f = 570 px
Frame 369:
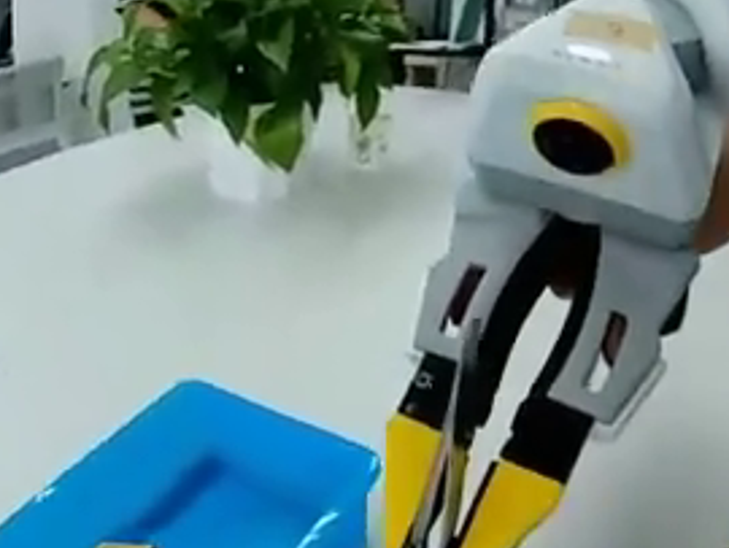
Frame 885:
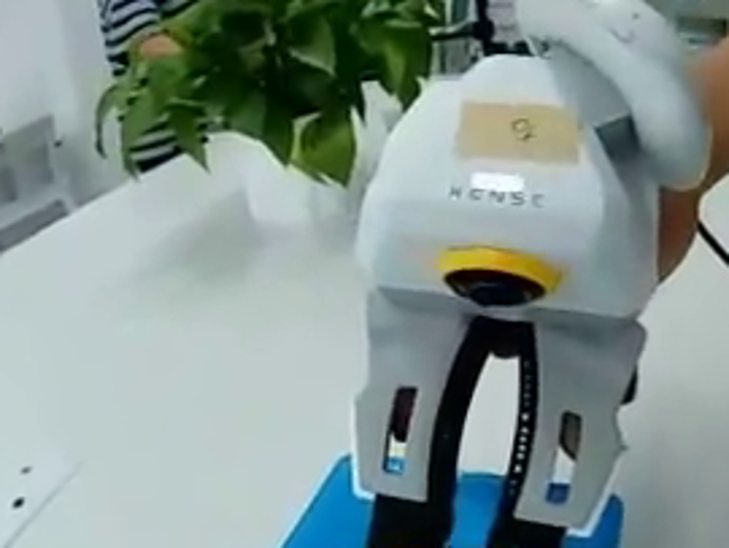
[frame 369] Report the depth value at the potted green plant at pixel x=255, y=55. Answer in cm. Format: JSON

{"result_cm": 58.9}

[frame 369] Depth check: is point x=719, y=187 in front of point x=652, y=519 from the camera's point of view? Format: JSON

{"result": true}

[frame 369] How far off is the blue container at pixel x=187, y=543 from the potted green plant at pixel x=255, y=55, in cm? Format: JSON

{"result_cm": 50.2}

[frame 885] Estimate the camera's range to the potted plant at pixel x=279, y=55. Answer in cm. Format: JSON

{"result_cm": 52.5}

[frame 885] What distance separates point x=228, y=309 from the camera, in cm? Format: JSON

{"result_cm": 51.0}

